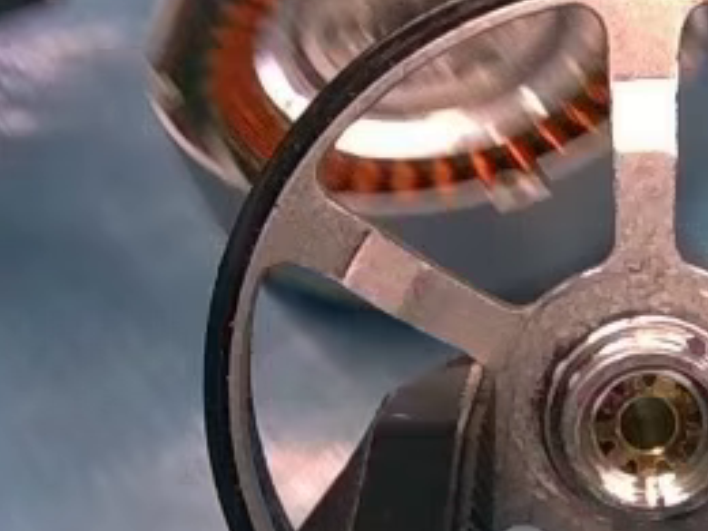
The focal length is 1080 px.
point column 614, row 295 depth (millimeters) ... 94
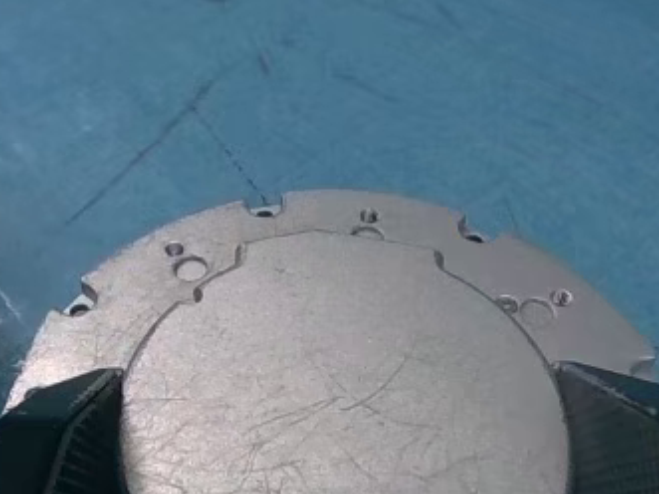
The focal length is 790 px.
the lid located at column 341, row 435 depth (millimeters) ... 92
